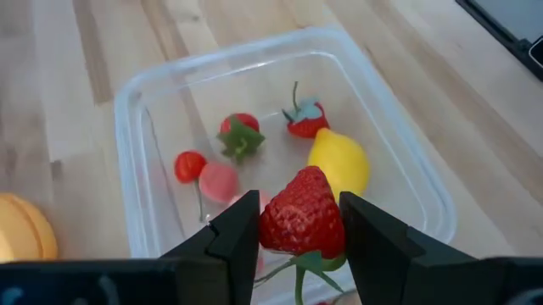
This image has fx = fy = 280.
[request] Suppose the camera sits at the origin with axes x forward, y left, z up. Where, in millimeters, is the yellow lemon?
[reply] (187, -45, -7)
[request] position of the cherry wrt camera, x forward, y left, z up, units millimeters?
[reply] (206, 64, -8)
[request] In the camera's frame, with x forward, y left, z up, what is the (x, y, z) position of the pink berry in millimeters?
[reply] (196, 39, -17)
